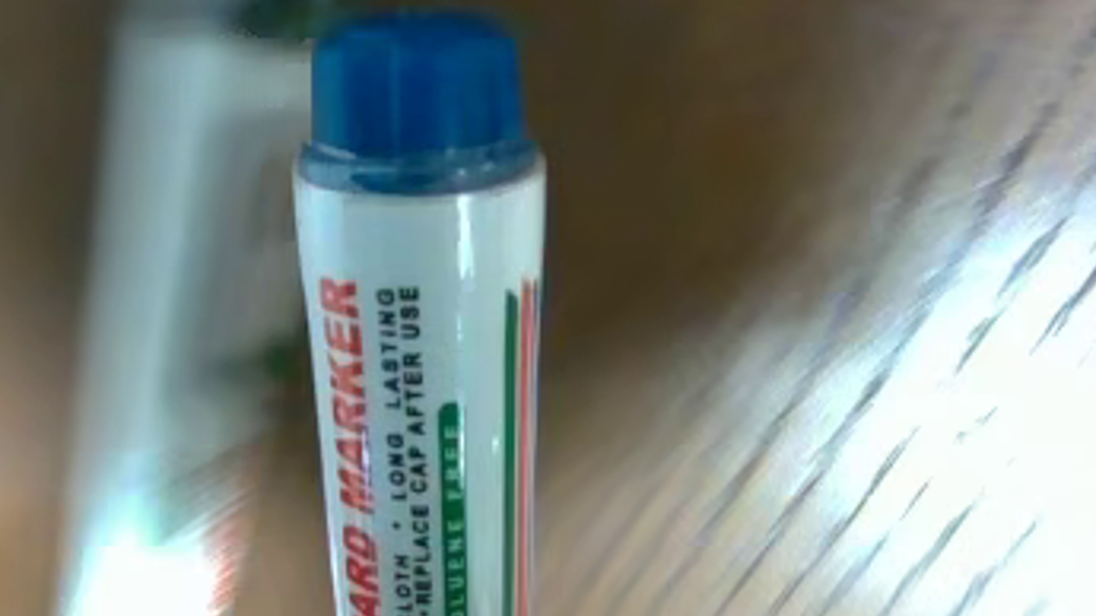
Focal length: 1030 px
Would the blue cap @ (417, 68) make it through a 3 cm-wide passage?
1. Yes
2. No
1.
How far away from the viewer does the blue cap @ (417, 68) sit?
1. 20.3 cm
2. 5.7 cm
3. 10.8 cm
2.
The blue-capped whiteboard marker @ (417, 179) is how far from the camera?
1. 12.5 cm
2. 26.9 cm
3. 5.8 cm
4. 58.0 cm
3.
